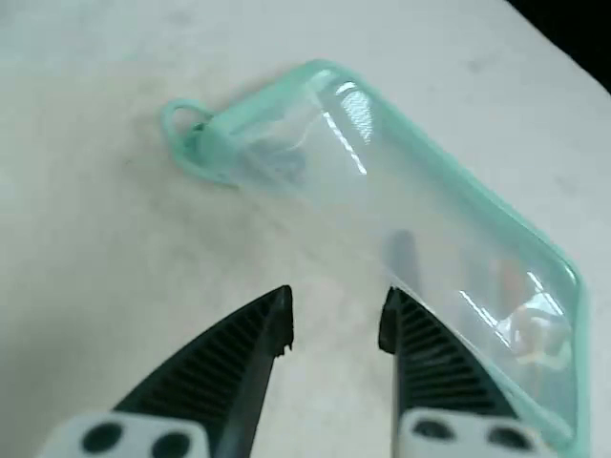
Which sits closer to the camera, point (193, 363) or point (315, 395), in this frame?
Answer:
point (193, 363)
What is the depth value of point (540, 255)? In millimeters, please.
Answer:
270 millimetres
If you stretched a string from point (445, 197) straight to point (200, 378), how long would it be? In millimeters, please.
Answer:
214 millimetres
